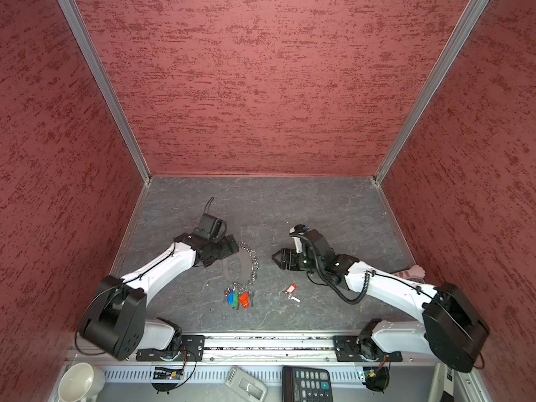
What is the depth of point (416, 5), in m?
0.733
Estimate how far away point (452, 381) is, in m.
0.673
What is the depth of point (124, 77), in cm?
90.0
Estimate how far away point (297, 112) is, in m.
0.987
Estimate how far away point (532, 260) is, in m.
0.583
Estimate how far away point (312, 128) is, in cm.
105.6
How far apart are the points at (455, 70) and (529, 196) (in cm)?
48.4
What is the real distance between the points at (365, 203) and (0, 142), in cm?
126.0
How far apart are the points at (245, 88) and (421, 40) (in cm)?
60.6
